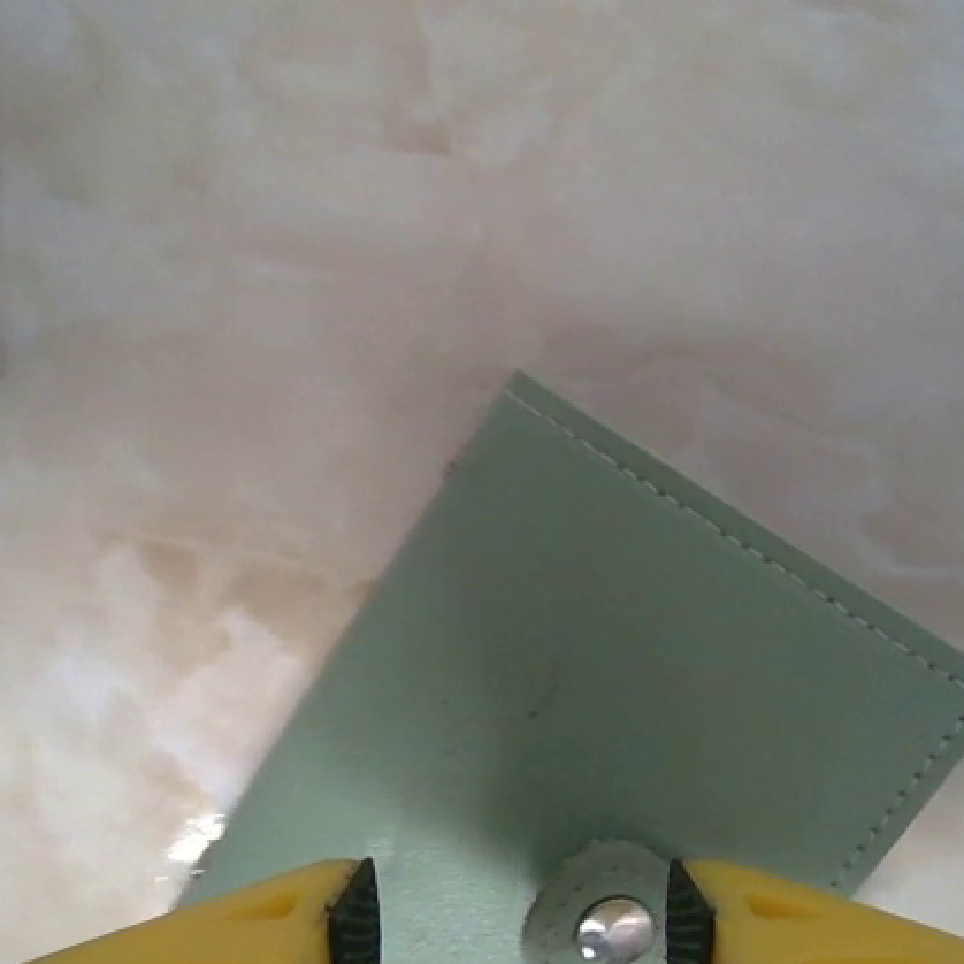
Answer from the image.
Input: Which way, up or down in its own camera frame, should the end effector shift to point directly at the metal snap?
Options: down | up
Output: down
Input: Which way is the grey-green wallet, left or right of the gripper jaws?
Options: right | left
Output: right
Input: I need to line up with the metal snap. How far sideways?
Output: right 12 mm
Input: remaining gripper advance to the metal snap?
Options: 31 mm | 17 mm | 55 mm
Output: 17 mm
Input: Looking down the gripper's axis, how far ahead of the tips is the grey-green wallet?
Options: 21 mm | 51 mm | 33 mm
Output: 33 mm
